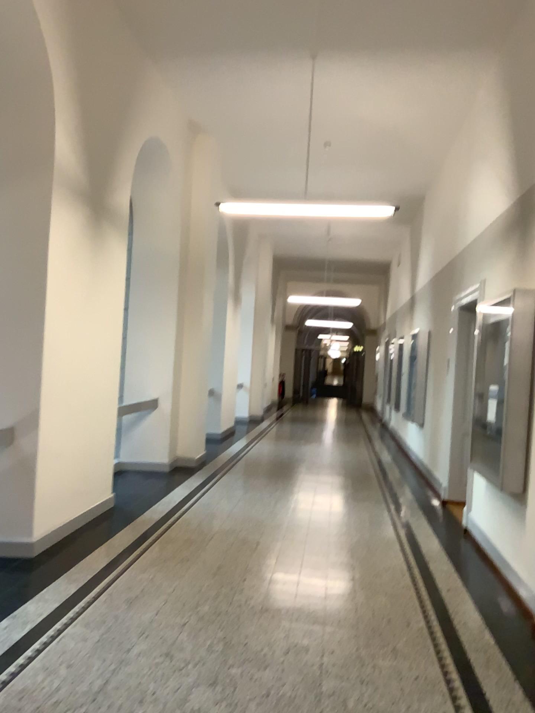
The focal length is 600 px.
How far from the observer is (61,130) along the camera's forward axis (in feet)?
14.7

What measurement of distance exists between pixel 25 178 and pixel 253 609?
134 inches

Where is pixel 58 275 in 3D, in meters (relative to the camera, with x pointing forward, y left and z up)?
(4.59, 1.62, 0.61)

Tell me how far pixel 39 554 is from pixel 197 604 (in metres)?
1.53

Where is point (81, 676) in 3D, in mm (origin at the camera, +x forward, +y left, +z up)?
(2822, 890, -1528)

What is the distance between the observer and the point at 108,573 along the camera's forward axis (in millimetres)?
4090

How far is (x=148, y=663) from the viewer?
2979 mm

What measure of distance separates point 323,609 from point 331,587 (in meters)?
0.37

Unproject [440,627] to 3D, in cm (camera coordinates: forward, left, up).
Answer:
(360, -104, -164)

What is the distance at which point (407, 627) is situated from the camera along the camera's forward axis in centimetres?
357

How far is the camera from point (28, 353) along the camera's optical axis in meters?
4.41

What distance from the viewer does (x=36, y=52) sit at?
4.25 metres

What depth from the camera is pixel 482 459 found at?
16.0 feet

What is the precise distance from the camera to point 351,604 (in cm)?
384

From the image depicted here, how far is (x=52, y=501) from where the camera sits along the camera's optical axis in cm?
469

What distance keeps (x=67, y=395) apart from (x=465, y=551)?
3.51 meters
